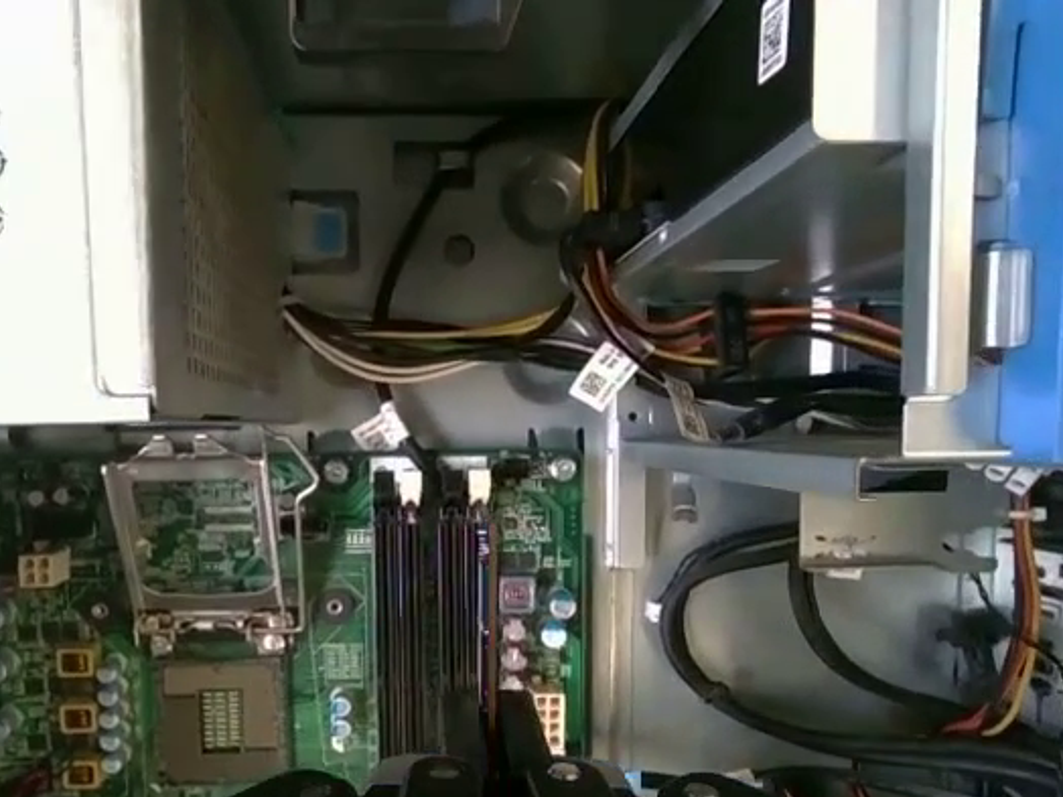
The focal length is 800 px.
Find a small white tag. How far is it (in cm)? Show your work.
Location: (607, 370)
Endpoints: (583, 400), (623, 354)
Size in the image = √((623 - 583)² + (400 - 354)²) = 61 px
True size ≈ 1.7 cm
Distance from the camera = focal length × true size / size in the image = 800 × 1.7 / 61 = 22.3 cm
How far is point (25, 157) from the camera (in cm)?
10.7
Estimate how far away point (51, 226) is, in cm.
10.8
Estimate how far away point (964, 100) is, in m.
0.105
